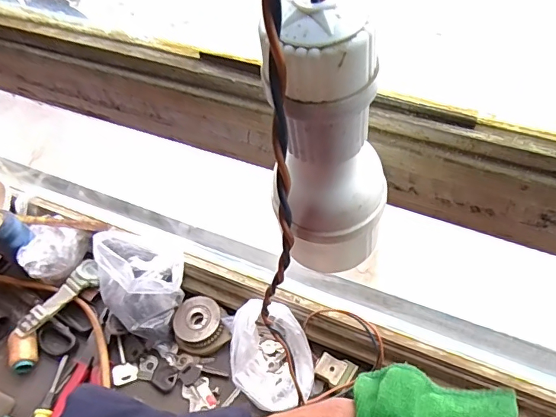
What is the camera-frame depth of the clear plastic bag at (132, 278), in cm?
53.2
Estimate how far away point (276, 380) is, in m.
0.49
